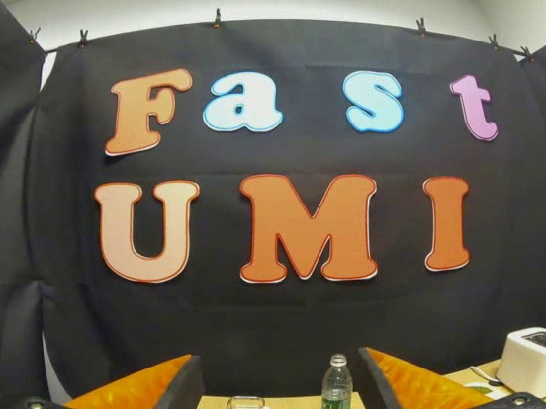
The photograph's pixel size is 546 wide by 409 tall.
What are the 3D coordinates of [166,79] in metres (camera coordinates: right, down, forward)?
(-0.315, -0.420, 0.832)

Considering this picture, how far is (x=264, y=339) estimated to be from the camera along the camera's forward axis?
79.8 centimetres

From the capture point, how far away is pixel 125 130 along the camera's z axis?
81.4cm

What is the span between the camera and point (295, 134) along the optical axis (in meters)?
0.83

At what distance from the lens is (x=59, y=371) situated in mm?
674

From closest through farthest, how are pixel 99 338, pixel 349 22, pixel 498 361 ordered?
pixel 498 361 → pixel 99 338 → pixel 349 22

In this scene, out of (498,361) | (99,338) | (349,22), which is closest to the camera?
(498,361)

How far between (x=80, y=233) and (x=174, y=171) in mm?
364

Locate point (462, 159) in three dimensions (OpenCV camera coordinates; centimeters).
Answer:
(56.1, -14.9, 80.8)

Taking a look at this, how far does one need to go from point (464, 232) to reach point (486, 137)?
0.35 metres

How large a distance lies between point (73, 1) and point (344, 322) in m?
2.14

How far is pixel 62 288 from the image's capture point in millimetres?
768

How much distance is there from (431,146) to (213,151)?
622 millimetres

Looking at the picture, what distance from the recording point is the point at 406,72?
2.832 feet

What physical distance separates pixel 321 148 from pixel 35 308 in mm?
992

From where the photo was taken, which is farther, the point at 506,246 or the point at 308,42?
the point at 308,42

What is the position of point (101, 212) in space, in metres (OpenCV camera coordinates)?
(-0.479, 0.028, 0.791)

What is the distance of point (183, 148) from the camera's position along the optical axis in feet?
2.68

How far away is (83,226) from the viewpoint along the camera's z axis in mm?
803

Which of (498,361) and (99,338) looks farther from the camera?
(99,338)

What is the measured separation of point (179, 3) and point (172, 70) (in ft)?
2.53

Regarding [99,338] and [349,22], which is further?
[349,22]

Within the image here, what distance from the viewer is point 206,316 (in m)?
0.80
